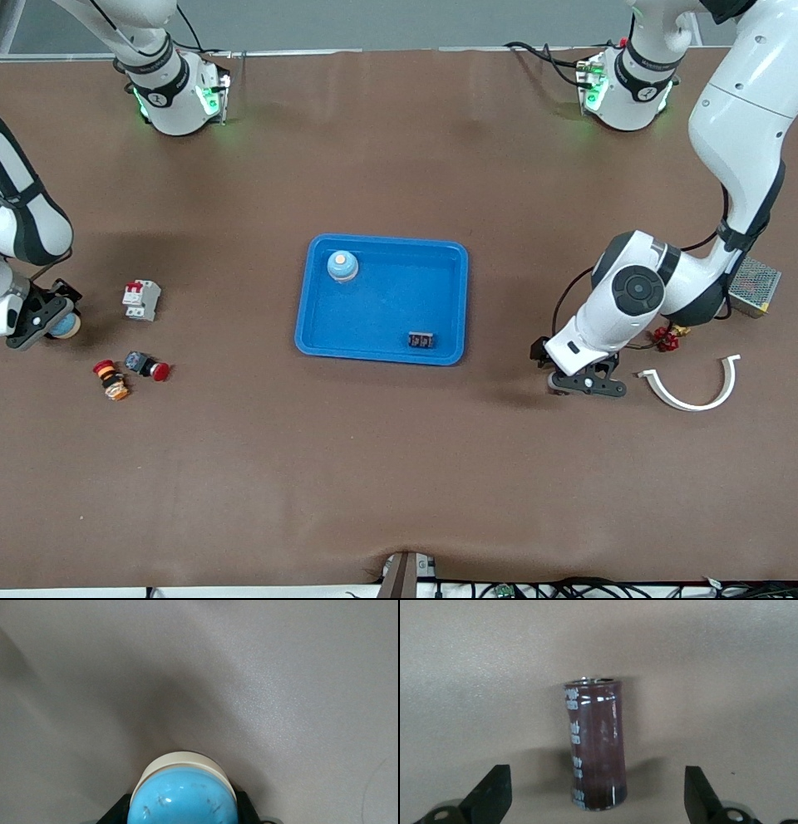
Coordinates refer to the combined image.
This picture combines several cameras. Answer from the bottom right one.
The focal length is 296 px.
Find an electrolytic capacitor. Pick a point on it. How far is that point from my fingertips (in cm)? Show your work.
Where the fingertips would meet: at (597, 781), depth: about 16.4 cm
Electrolytic capacitor: at (595, 745), depth: about 13.8 cm
Forward = object depth - fingertip depth = 13.8 - 16.4 = -2.6 cm
Right of the fingertips: about 0.0 cm
Down from the fingertips: about -2.7 cm
Total distance = sqrt(forward^2 + right^2 + down^2) = sqrt((-2.6)^2 + 0.0^2 + (-2.7)^2) = 3.7 cm
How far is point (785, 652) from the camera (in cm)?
16.4
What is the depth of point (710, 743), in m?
0.167
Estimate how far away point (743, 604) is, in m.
0.163
